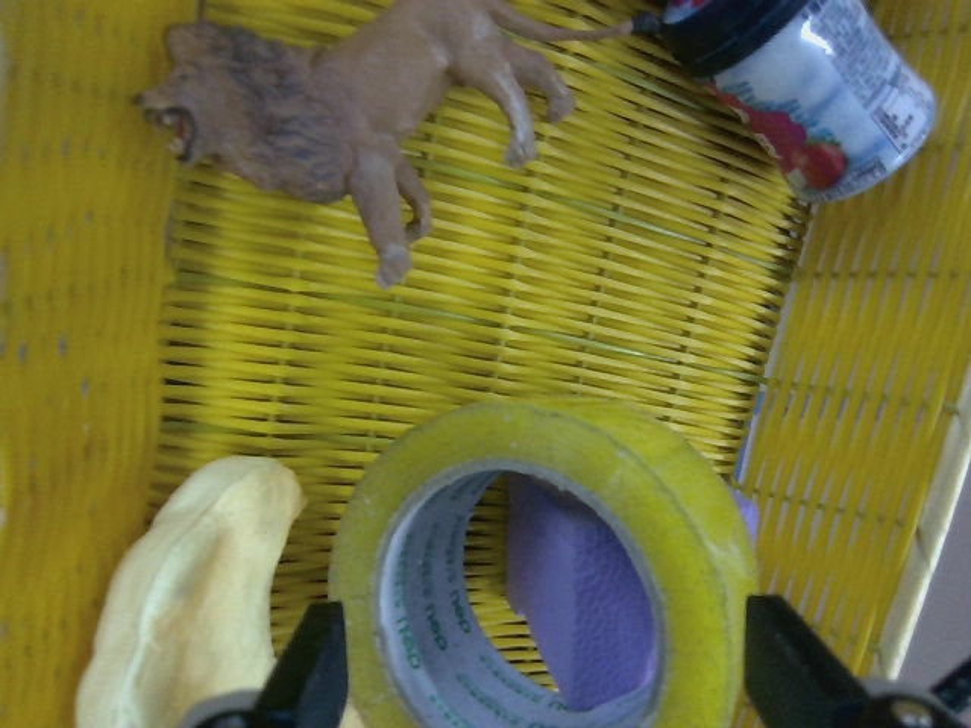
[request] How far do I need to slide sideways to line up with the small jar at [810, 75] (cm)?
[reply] Right by 8.3 cm.
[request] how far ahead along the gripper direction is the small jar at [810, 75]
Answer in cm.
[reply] 6.3 cm.
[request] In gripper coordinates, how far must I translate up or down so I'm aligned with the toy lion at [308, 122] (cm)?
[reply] Up by 11.5 cm.
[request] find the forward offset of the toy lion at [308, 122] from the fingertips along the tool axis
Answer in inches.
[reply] 0.9 in.
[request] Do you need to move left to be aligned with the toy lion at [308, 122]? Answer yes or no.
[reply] Yes.
